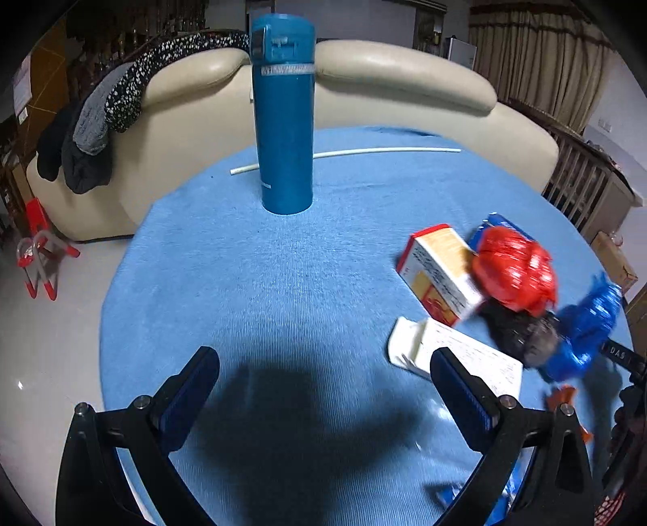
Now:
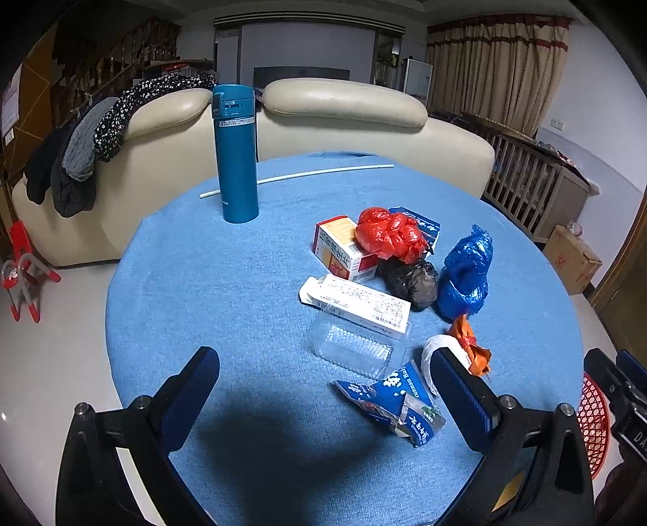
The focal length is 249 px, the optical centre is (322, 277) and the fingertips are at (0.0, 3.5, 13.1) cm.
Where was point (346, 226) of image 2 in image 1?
[452, 243]
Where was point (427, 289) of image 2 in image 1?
[549, 353]
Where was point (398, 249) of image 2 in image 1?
[530, 298]
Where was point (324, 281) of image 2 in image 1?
[425, 332]
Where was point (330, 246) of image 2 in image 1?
[432, 274]
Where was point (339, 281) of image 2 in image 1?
[445, 331]
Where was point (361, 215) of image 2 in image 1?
[488, 238]
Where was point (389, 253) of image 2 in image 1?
[521, 303]
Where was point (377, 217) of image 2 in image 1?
[512, 247]
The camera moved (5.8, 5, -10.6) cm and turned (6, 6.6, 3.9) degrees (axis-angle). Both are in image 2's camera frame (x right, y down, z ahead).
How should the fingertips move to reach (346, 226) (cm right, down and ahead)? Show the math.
Same point in image 1: (452, 243)
Lens distortion: too large to triangulate
Depth by eye ~ 31.2 cm
Right of the camera = (x - centre x) * depth / focal length = (346 - 322) * 31.2 / 249 = 3.0 cm
Down from the camera = (y - centre y) * depth / focal length = (226 - 277) * 31.2 / 249 = -6.4 cm
Offset = (right, down, depth) - fingertips = (3.0, -6.4, 31.2) - (0.0, 3.5, 13.1) = (3.0, -9.9, 18.1) cm
Between the fingers? no
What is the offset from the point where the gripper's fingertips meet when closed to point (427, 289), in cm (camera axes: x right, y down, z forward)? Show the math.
Same point in image 1: (549, 353)
Lens distortion: too large to triangulate
Depth by eye ~ 25.1 cm
Right of the camera ~ 11.3 cm
Down from the camera ~ 1.3 cm
Offset = (right, down, depth) - fingertips = (11.3, 1.3, 25.1) - (0.0, 3.5, 13.1) = (11.3, -2.2, 12.0) cm
Between the fingers? no
